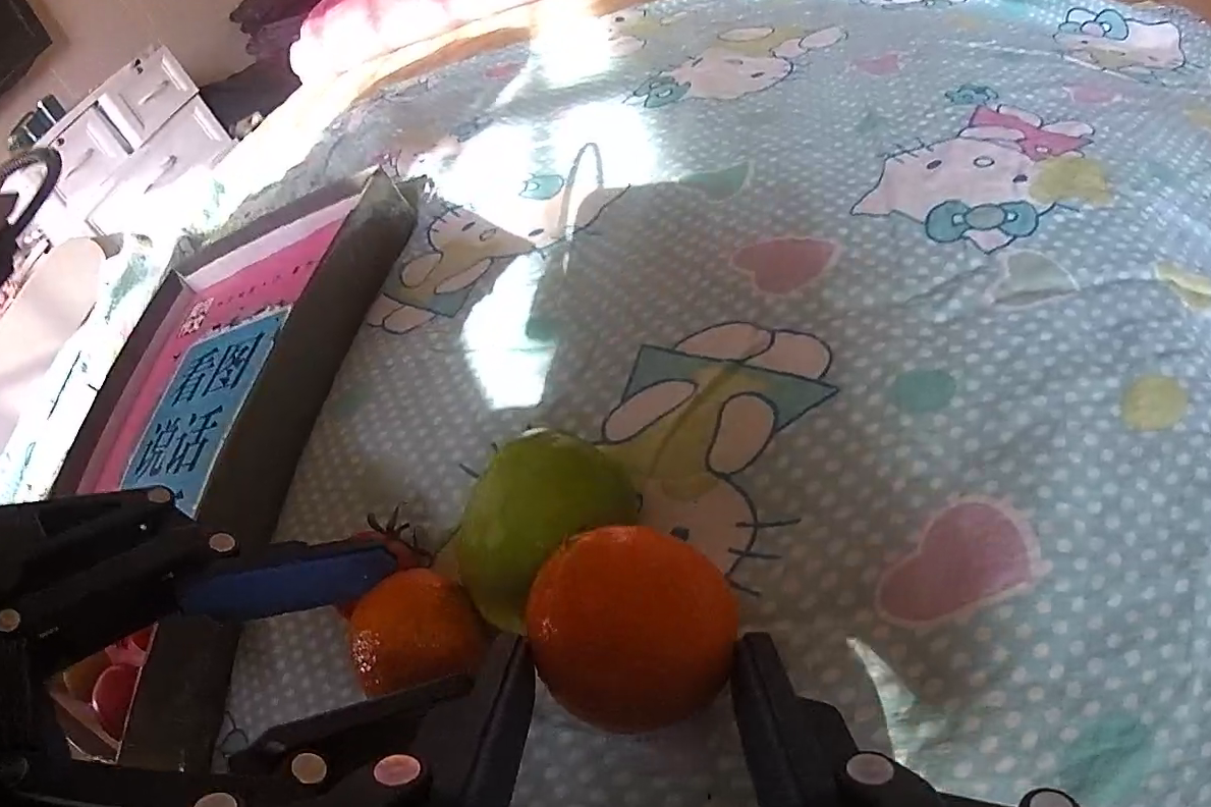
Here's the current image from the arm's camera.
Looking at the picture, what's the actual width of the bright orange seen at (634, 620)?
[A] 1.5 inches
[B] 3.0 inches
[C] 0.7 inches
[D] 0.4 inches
[A]
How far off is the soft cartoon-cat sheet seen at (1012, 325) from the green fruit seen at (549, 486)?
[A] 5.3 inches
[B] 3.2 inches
[A]
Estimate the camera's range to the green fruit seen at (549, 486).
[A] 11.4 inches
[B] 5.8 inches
[B]
